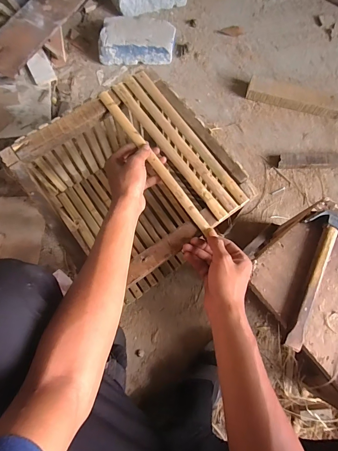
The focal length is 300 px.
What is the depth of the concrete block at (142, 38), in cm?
85.2
